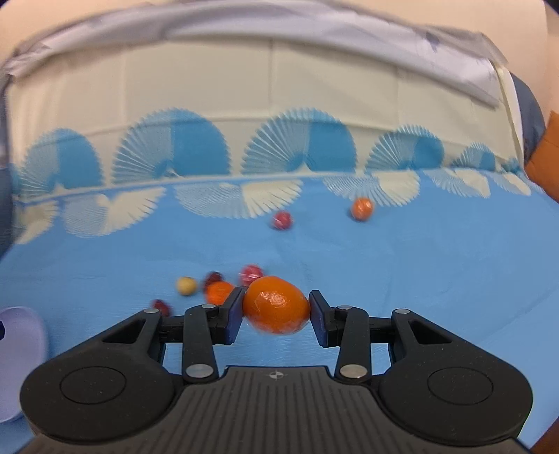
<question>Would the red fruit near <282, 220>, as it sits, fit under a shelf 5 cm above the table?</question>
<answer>yes</answer>
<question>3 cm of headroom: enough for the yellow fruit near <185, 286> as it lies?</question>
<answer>yes</answer>
